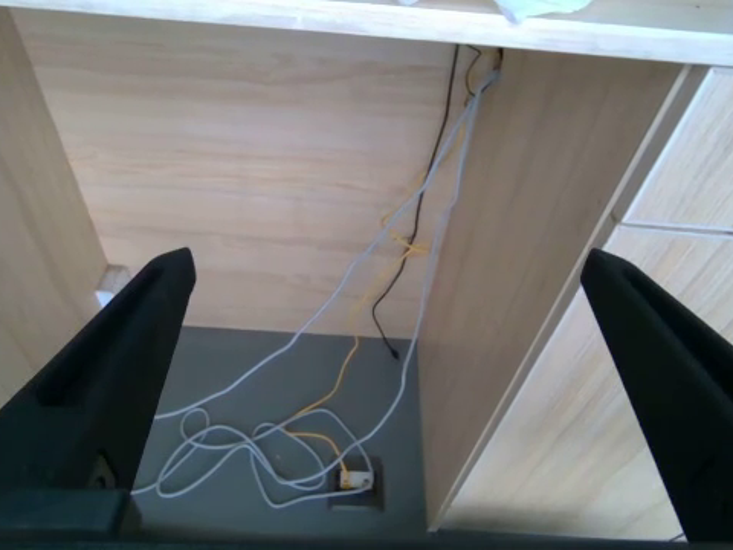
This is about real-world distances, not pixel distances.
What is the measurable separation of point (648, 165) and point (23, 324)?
89.2cm

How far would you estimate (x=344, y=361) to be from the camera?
119.2cm

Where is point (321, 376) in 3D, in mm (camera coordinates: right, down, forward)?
(-101, 232, 1166)

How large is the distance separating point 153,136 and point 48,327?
0.381 meters

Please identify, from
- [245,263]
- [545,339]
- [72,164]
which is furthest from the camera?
[245,263]

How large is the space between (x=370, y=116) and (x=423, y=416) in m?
0.623

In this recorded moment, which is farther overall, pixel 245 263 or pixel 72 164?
pixel 245 263

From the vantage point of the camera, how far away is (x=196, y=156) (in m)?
0.919

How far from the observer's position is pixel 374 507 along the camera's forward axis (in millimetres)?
999

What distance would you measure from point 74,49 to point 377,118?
48.0 cm

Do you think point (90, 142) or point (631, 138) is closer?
point (631, 138)

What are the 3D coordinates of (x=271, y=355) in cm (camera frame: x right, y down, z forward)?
(-22.1, 18.8, 119.6)

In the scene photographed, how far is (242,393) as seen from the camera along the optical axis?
113.1cm

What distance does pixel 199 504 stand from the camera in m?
0.986

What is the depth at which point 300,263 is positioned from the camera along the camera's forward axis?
109.0 cm

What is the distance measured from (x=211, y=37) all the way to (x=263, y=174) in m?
0.243

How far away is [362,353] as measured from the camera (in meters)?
1.209

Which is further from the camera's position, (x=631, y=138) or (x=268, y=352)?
(x=268, y=352)

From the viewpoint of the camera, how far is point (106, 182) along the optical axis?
96.3 centimetres

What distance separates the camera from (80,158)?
925 millimetres

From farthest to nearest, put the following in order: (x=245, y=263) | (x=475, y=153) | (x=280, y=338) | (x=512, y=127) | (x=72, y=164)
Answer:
(x=280, y=338)
(x=245, y=263)
(x=72, y=164)
(x=475, y=153)
(x=512, y=127)

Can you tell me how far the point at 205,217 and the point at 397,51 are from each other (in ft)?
1.587

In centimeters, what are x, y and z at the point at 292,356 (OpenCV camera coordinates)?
(-17.1, 19.1, 119.6)
